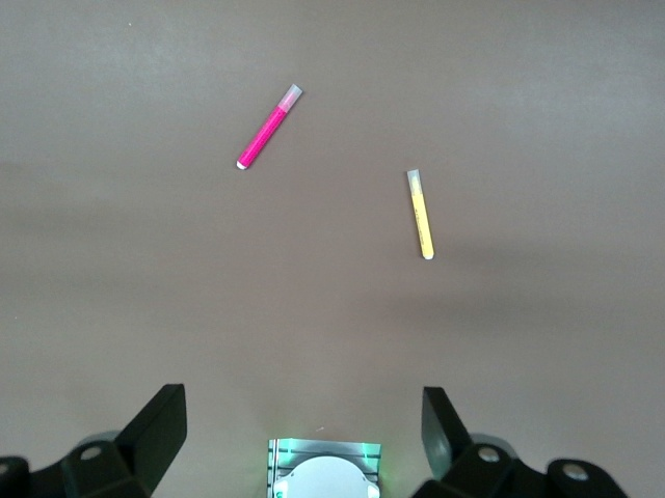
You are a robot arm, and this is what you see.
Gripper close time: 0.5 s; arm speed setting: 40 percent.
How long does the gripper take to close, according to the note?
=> The gripper takes 0.5 s to close.
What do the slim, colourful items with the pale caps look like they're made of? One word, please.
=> Plastic
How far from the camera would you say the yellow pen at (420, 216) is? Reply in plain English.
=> 0.58 metres or so.
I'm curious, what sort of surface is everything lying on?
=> A plain greyish-brown surface
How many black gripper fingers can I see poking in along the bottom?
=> There are two black gripper fingers.
